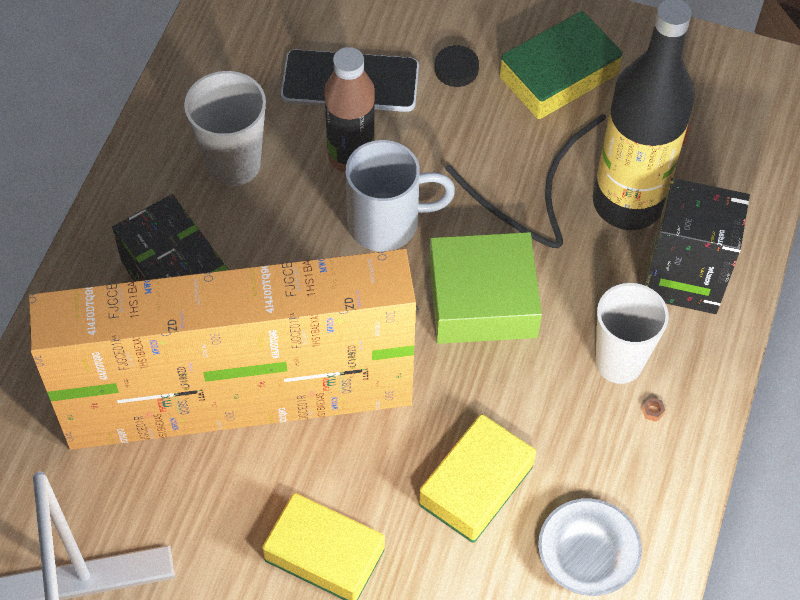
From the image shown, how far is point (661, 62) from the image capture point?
145.6cm

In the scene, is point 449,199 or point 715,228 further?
point 449,199

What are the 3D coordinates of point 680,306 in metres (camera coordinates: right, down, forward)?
(0.284, 0.007, 1.612)

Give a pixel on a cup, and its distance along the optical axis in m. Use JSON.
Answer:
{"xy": [225, 114], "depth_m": 1.669}

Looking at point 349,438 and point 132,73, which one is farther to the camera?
point 132,73

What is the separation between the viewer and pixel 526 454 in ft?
4.88

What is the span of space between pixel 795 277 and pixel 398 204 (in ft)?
3.25

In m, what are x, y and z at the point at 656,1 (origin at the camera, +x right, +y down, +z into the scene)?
(0.424, -0.493, 2.632)

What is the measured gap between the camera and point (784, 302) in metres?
2.35

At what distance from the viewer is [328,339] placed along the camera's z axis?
141.3 cm

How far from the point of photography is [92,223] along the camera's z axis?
165.5 centimetres

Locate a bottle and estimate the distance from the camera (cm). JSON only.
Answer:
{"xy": [646, 126], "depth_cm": 150.5}

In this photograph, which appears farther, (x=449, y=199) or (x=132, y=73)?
(x=132, y=73)

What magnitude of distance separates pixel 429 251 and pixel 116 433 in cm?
37.2

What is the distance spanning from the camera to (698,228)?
1511 mm

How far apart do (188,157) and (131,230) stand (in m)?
0.16

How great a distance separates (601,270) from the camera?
1.63 m

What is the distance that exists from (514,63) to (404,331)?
428 mm

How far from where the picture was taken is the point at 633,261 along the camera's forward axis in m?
1.64
